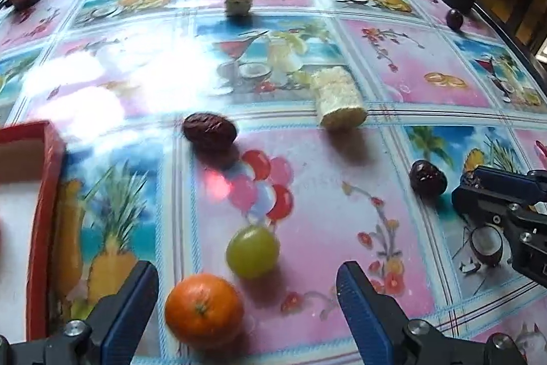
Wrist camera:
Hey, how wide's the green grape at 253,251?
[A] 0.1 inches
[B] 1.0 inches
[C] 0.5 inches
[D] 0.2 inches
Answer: B
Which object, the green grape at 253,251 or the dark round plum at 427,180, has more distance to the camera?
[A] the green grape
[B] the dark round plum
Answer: B
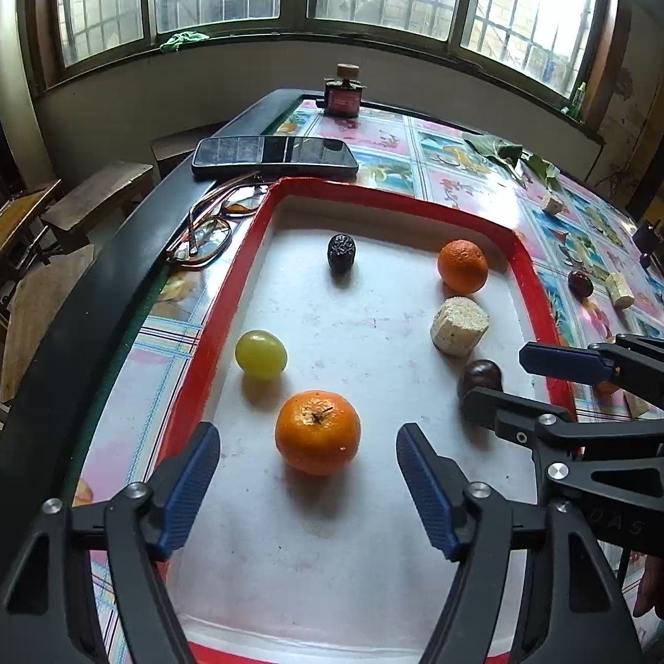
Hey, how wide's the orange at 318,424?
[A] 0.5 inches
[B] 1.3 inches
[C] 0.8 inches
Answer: B
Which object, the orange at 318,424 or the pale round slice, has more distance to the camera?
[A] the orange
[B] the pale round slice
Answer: B
